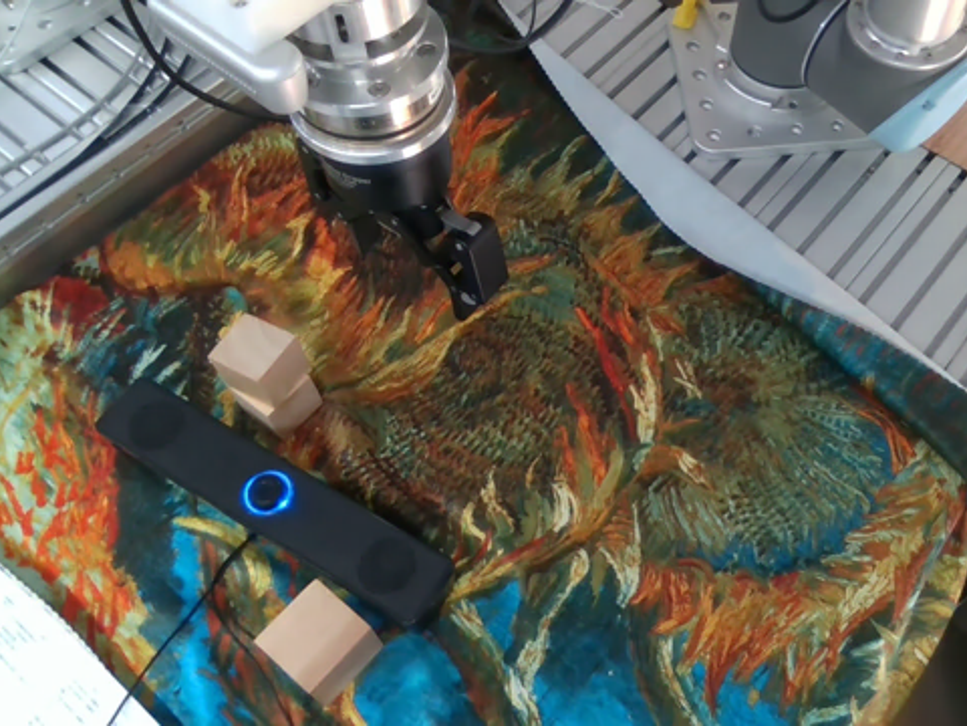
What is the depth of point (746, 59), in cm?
98.5
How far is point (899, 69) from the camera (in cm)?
83.2
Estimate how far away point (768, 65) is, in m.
0.969
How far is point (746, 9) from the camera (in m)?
0.945
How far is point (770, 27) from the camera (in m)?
0.930
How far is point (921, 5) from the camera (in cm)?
77.4
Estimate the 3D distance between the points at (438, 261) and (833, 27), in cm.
52.1
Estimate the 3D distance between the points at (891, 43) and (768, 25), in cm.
15.1
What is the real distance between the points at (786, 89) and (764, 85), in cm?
2.4
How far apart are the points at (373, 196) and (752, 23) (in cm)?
57.2
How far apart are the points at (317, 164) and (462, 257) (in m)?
0.121
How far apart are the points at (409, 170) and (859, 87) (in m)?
0.531
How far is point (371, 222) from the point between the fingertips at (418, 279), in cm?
5.0
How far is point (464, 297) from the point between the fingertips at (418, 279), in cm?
6.0
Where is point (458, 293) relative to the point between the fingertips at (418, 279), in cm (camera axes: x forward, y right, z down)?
-5.5, 3.6, 1.4
